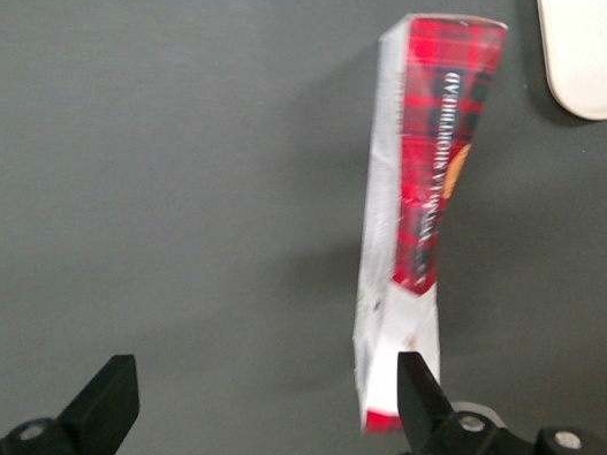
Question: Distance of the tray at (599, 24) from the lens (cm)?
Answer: 27.6 centimetres.

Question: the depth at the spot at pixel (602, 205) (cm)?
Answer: 31.0 centimetres.

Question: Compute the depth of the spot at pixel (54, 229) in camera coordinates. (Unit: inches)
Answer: 12.5 inches.

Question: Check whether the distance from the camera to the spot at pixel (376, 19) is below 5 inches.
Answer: No.

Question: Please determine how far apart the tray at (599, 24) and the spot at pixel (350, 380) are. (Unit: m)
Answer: 0.297 metres.

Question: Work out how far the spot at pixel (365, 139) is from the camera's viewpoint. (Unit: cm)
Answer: 29.8 centimetres.

